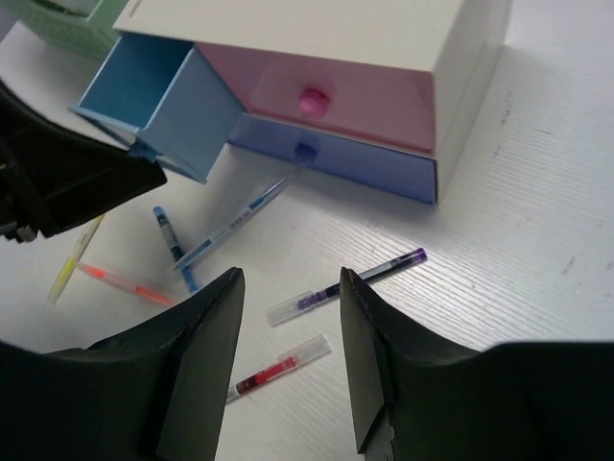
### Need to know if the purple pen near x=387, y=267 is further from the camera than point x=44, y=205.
yep

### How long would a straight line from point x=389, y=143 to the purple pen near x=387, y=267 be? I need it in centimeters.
approximately 10.0 cm

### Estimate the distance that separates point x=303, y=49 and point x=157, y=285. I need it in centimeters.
approximately 27.3 cm

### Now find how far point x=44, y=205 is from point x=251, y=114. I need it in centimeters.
approximately 15.8 cm

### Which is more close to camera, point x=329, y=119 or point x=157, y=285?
point x=329, y=119

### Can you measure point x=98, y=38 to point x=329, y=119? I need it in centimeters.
approximately 37.7 cm

